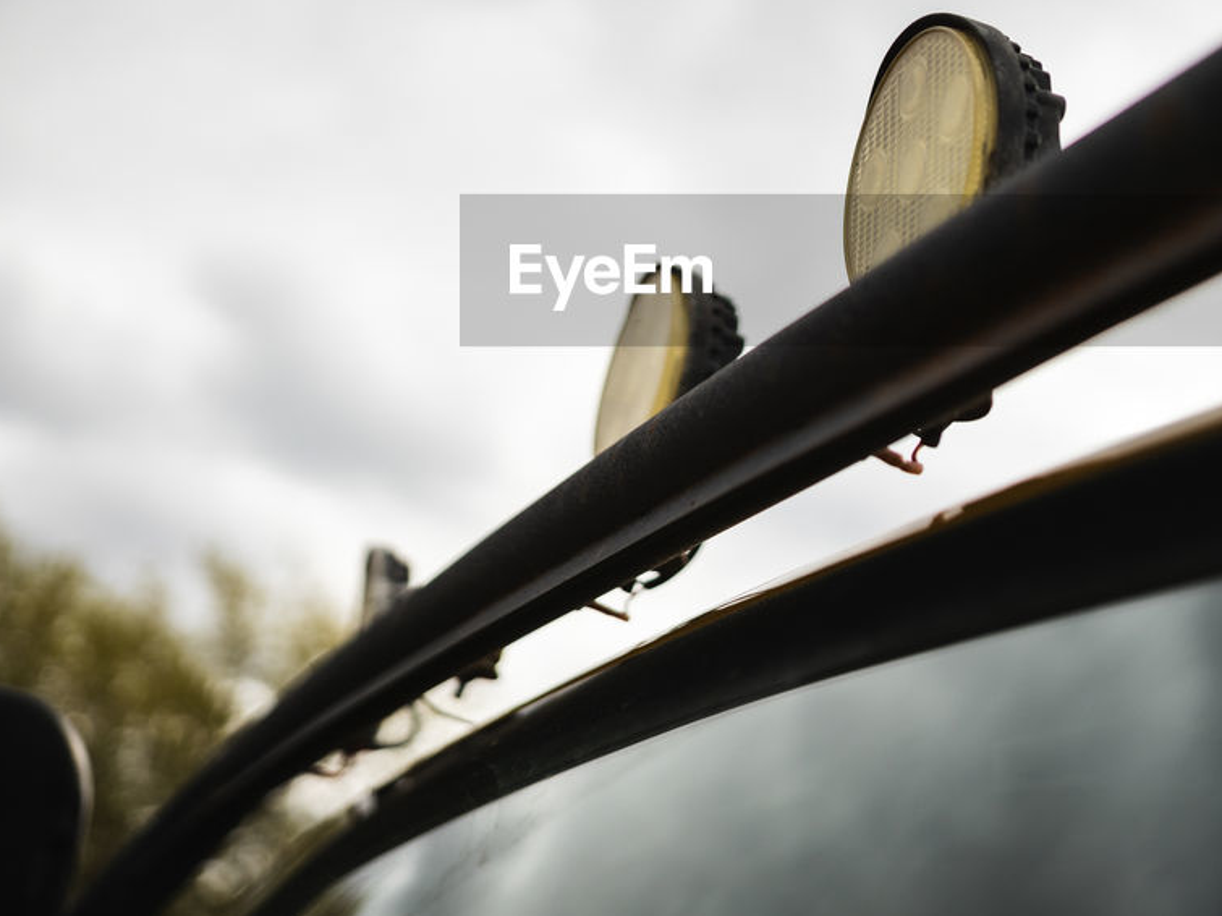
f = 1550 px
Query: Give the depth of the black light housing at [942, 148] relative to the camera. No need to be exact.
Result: Approx. 46 cm
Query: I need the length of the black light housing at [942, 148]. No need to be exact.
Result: Approx. 13 cm
